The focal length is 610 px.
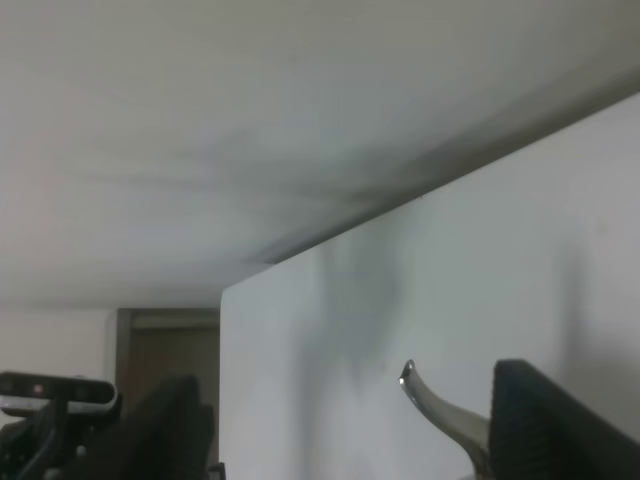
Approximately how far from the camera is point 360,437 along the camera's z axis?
1.525 ft

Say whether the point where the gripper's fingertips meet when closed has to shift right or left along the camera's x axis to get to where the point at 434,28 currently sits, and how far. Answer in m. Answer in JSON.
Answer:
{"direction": "right", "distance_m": 0.044}

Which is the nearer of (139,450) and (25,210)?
(139,450)

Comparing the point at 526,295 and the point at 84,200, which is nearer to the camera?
the point at 526,295

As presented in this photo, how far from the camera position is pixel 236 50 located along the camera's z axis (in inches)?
10.44

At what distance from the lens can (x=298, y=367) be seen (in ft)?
1.955

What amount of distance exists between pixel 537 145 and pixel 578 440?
238 millimetres

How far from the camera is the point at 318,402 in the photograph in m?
0.544

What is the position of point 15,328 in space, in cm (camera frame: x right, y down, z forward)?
(-49.5, 14.1, 99.1)

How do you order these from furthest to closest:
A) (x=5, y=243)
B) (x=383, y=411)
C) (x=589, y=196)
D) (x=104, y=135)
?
1. (x=5, y=243)
2. (x=383, y=411)
3. (x=104, y=135)
4. (x=589, y=196)

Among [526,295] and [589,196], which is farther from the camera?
[526,295]

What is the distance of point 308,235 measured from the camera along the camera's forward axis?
1.866ft

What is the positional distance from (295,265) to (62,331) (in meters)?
0.577

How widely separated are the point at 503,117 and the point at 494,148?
4.2 centimetres

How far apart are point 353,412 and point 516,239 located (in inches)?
8.99

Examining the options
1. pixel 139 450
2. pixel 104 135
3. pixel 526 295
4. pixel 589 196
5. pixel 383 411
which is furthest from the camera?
pixel 383 411

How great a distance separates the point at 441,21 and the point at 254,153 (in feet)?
0.527

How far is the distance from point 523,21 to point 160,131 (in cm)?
19.9

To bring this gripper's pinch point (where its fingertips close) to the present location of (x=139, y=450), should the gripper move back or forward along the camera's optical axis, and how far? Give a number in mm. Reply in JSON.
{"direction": "back", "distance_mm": 33}

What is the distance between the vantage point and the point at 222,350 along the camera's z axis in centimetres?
89.9

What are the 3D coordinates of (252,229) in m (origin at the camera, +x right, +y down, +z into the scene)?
(-0.062, -0.010, 0.541)

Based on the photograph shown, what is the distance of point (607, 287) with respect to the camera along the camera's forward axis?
10.10 inches

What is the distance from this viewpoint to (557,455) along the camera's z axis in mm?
90

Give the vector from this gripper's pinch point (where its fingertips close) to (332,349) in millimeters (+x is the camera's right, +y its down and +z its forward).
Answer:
(6, 63, 400)

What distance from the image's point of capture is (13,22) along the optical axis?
0.789 ft

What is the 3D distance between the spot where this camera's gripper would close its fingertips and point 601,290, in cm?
18.1

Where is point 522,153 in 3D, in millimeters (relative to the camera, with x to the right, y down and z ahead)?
(101, -44, 311)
